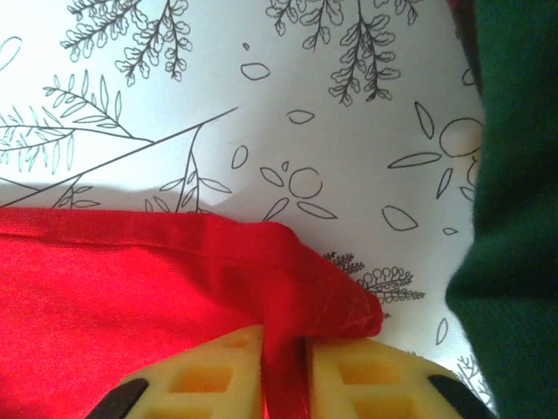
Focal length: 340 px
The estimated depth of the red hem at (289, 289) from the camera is 3.2 in.
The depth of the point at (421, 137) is 3.0 in.
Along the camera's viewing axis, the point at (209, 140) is 3.4 in out.
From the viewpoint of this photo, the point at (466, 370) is 3.4 in away.
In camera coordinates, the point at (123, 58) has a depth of 3.4 in.
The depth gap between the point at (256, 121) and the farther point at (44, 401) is 1.2 in.
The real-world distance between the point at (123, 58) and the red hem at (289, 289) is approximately 2.8 in.
